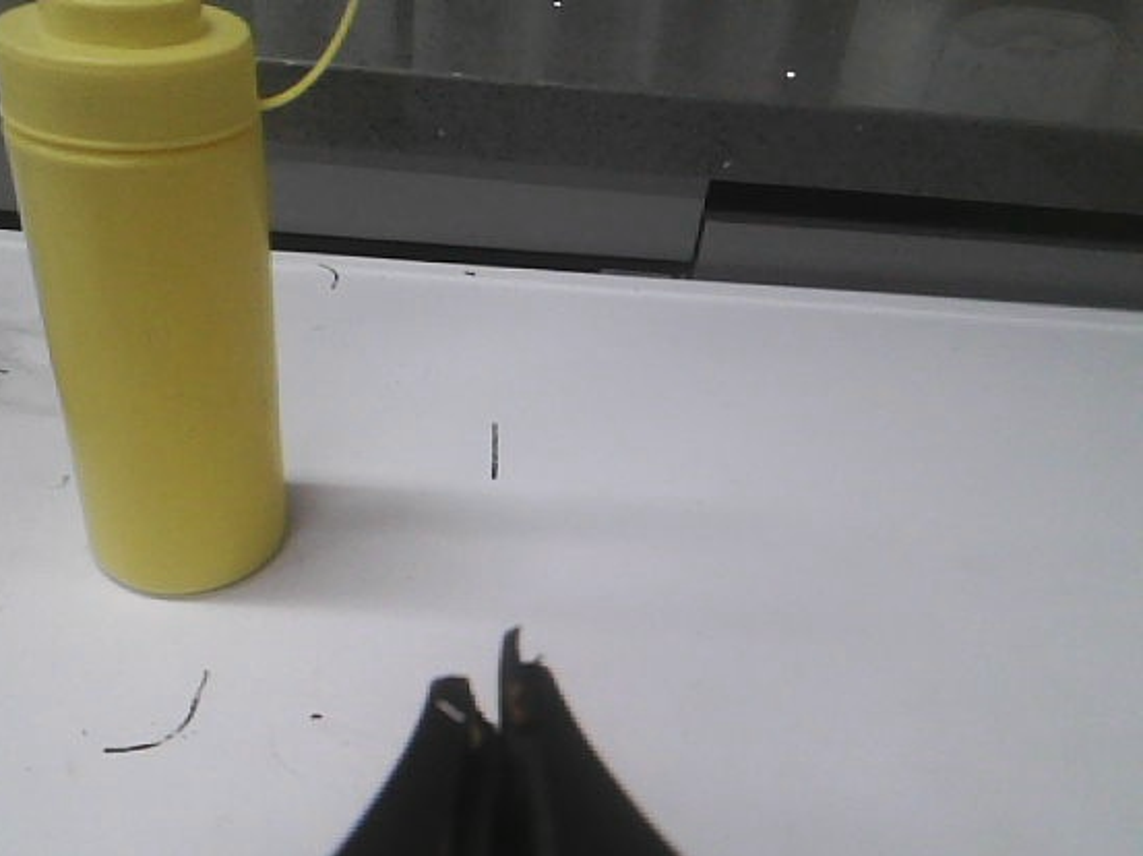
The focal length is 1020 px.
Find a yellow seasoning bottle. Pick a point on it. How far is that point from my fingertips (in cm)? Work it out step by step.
Where the fingertips would meet: at (501, 751), depth: about 11.7 cm
Yellow seasoning bottle: at (131, 114), depth: about 24.3 cm
Forward = object depth - fingertip depth = 24.3 - 11.7 = 12.6 cm
Right of the fingertips: about -8.5 cm
Down from the fingertips: about -11.7 cm
Total distance = sqrt(forward^2 + right^2 + down^2) = sqrt(12.6^2 + (-8.5)^2 + (-11.7)^2) = 19.2 cm
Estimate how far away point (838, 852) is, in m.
0.264
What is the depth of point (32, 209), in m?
0.256
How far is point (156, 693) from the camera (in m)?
0.290
